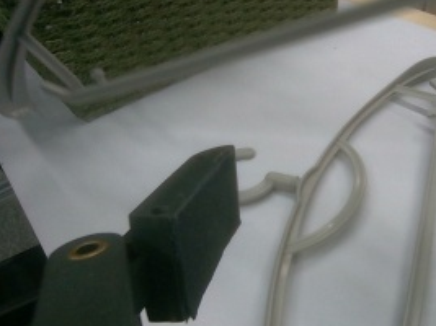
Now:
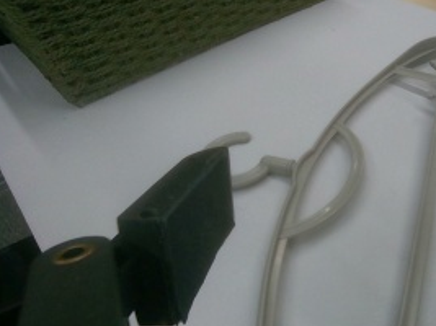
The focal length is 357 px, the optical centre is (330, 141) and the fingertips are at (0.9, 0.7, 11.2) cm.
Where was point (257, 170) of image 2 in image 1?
[262, 186]
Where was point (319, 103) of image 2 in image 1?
[321, 120]
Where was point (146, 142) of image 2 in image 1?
[152, 156]
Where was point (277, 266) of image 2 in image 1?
[283, 278]
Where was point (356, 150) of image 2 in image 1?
[358, 167]
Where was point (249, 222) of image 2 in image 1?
[254, 238]
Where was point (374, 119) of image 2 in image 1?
[375, 137]
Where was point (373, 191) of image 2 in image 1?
[374, 207]
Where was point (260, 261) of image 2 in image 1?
[265, 276]
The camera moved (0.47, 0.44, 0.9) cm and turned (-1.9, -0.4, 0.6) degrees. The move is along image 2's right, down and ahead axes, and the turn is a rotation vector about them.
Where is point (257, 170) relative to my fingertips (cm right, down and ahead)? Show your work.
Match in image 1: (262, 186)
Lens distortion: small
Without the rotation = (262, 186) rotated by (1.9, 0.4, -0.6) degrees = (265, 175)
Shift in x = 265 - 257 = 8 px, too small to triangulate
Depth by eye ≈ 27.6 cm
Right of the camera = (x - centre x) · depth / focal length = (257 - 330) · 27.6 / 357 = -5.6 cm
Down from the camera = (y - centre y) · depth / focal length = (170 - 141) · 27.6 / 357 = 2.2 cm
Offset = (right, down, depth) - fingertips = (-5.6, 2.2, 27.6) - (0.9, 0.7, 11.2) = (-6.5, 1.5, 16.4) cm
Between the fingers? no
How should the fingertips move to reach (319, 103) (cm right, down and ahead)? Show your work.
Match in image 1: (321, 120)
Lens distortion: small
Without the rotation = (321, 120) rotated by (1.9, 0.4, -0.6) degrees = (323, 108)
Shift in y = 108 - 103 = 5 px, too small to triangulate
Depth by eye ≈ 34.7 cm
Right of the camera = (x - centre x) · depth / focal length = (319 - 330) · 34.7 / 357 = -1.1 cm
Down from the camera = (y - centre y) · depth / focal length = (103 - 141) · 34.7 / 357 = -3.7 cm
Offset = (right, down, depth) - fingertips = (-1.1, -3.7, 34.7) - (0.9, 0.7, 11.2) = (-2.0, -4.4, 23.5) cm
Between the fingers? no
